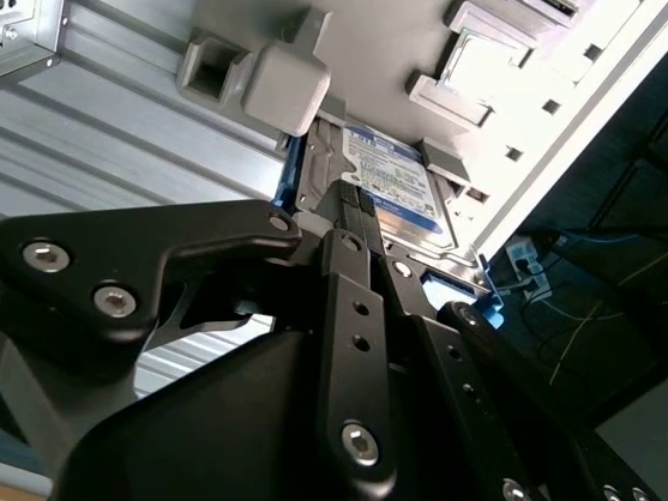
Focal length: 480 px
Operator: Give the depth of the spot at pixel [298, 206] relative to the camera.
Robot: 20.0 centimeters
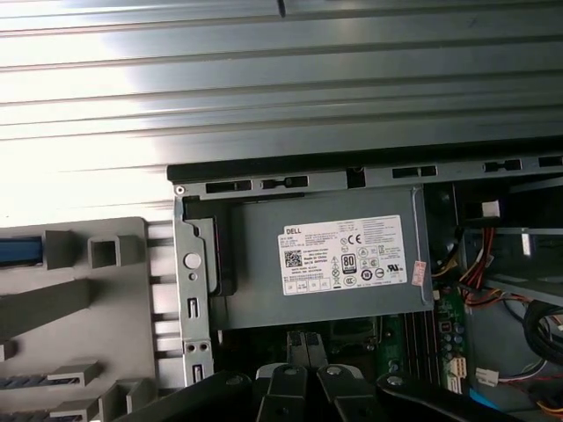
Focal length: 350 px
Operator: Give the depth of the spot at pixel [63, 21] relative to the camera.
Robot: 37.8 centimeters
